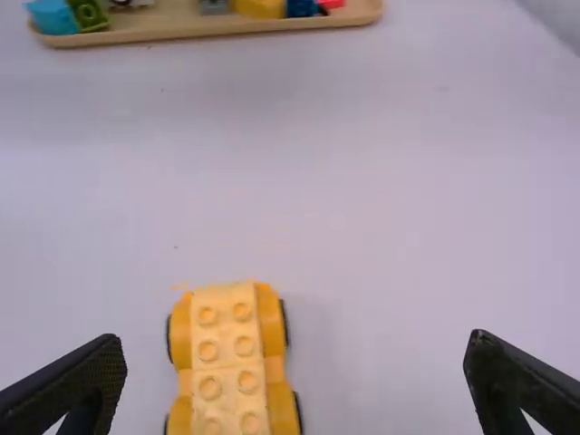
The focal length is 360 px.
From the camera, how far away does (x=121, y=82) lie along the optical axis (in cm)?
33.0

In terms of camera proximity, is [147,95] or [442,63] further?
[442,63]

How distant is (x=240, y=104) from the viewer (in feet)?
1.041

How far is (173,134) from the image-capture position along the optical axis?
0.962 feet

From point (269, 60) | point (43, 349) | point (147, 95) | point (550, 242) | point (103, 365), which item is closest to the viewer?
point (103, 365)

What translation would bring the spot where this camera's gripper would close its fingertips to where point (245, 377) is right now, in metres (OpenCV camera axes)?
(-0.021, 0.033, 0.059)

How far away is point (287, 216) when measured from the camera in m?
0.251

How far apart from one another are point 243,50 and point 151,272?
0.257m

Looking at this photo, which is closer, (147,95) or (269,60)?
(147,95)

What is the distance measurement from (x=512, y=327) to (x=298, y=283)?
130 mm

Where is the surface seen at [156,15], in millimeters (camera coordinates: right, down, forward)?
(-151, -231, 395)

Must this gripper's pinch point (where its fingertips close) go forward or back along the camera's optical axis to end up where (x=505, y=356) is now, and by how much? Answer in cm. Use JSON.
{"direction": "back", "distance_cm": 1.7}

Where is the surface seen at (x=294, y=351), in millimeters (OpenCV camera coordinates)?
(2, 72, 199)

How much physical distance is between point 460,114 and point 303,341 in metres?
0.251

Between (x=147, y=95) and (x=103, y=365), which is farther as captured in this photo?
(x=147, y=95)

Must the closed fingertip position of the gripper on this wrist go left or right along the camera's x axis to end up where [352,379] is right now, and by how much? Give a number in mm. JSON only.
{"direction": "right", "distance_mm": 33}

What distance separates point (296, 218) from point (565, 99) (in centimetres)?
29.9

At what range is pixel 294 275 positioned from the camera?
8.86 inches

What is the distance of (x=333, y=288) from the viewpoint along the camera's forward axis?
22.1 cm

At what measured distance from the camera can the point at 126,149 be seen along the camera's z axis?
281mm

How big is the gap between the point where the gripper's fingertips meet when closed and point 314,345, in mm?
112

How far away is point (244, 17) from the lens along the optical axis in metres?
0.392

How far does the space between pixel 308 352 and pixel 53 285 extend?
0.524 feet

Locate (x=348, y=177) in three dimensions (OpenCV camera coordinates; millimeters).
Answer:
(44, -34, 273)

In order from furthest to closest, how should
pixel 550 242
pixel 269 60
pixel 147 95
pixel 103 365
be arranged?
pixel 269 60
pixel 147 95
pixel 550 242
pixel 103 365

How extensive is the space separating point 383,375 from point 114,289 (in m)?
0.165

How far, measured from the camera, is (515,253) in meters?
0.240
